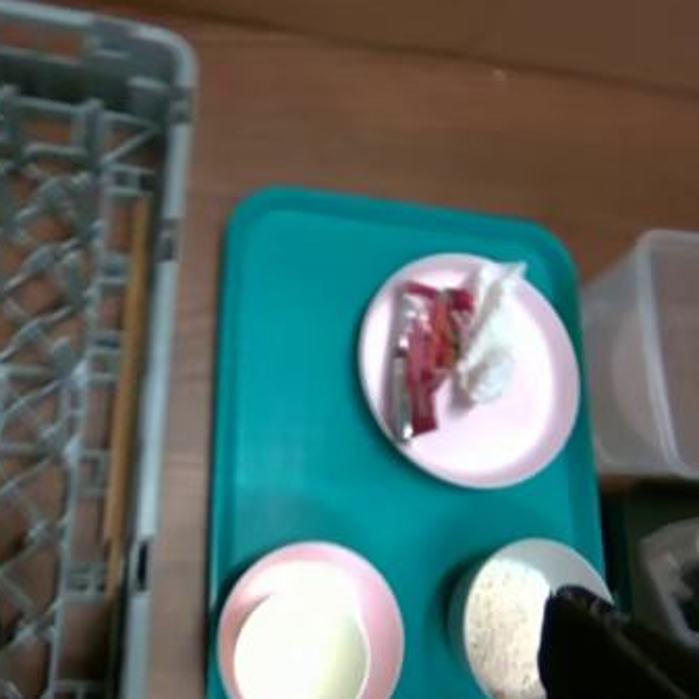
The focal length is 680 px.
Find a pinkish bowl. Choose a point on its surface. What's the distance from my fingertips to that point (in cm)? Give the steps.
Where the fingertips would meet: at (265, 611), depth ≈ 9.5 cm
Pinkish bowl: at (308, 565), depth ≈ 43.3 cm
Ahead = object depth - fingertip depth = 43.3 - 9.5 = 33.8 cm
Right of the fingertips ≈ 2.4 cm
Down from the fingertips ≈ 9.0 cm
Distance = √(ahead² + right² + down²) = √(33.8² + 2.4² + 9.0²) = 35.1 cm
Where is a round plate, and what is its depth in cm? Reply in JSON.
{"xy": [498, 440], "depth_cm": 52.2}
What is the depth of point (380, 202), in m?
0.540
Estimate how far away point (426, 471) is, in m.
0.509
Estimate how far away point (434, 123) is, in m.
0.594
